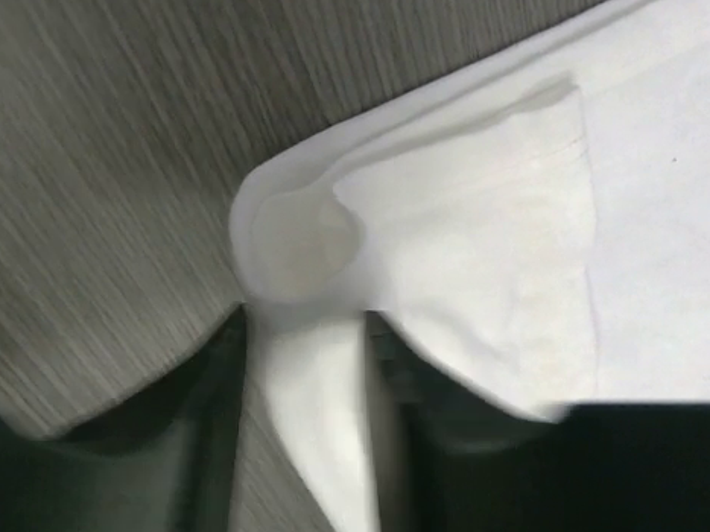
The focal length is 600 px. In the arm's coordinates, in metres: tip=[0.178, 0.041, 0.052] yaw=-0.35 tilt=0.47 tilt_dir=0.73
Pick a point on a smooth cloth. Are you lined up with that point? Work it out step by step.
Smooth cloth: at (625, 186)
Spot straight below the gripper: (278, 248)
Error right in the image ~ 0.120 m
Error up in the image ~ 0.012 m
Image right, in the arm's axes = (cos(yaw), sin(yaw)) = (cos(-0.35), sin(-0.35)) = (0.939, -0.343)
Image up, in the arm's axes = (-sin(yaw), cos(yaw)) = (0.343, 0.939)
Move = error right * image right + error up * image up = 0.120 * (0.939, -0.343) + 0.012 * (0.343, 0.939) = (0.117, -0.030) m
Target = tip + move = (0.178, 0.041) + (0.117, -0.030) = (0.295, 0.011) m
Distance to move = sqrt(0.117**2 + (-0.030)**2) = 0.121 m
Lined up (within 0.02 m)? 0.121 >= 0.02, so no
